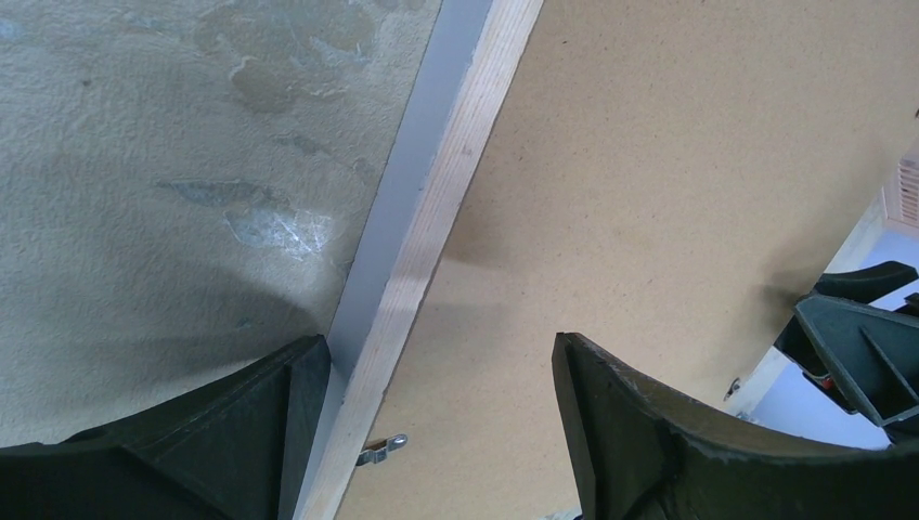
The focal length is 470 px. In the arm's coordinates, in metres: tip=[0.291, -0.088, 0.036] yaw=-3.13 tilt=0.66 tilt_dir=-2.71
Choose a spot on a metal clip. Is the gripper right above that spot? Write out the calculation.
Metal clip: pixel (374, 454)
Spot straight below the gripper: (417, 317)
Offset right in the image ~ -0.022 m
Offset up in the image ~ -0.060 m
Image right, in the arm's axes = (cos(yaw), sin(yaw)) = (cos(-3.13), sin(-3.13)) = (-1.000, -0.012)
Image up, in the arm's axes = (-sin(yaw), cos(yaw)) = (0.012, -1.000)
Move = offset right * image right + offset up * image up = -0.022 * (-1.000, -0.012) + (-0.060) * (0.012, -1.000) = (0.021, 0.060) m
Target = tip + move = (0.291, -0.088) + (0.021, 0.060) = (0.312, -0.028) m
Distance to move = sqrt(0.021**2 + 0.060**2) = 0.064 m
Lined up (within 0.02 m)? 0.064 >= 0.02, so no
